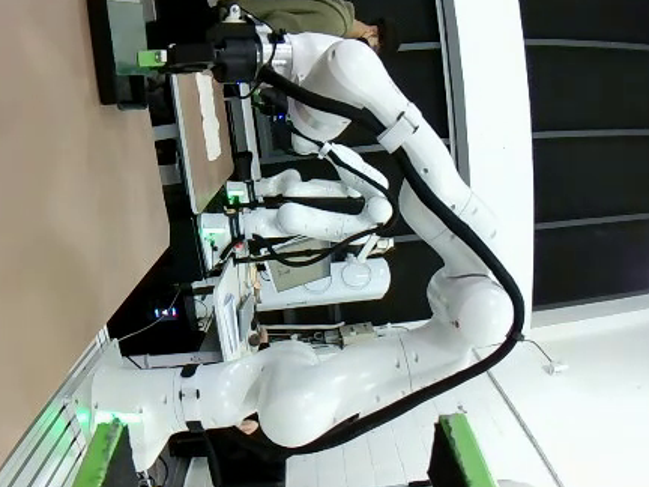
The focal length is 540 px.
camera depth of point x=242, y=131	4.11 m
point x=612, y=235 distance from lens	5.17 m
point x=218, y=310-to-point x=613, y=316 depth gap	3.17 m
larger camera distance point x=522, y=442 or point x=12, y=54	Point x=522, y=442
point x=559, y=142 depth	4.87 m
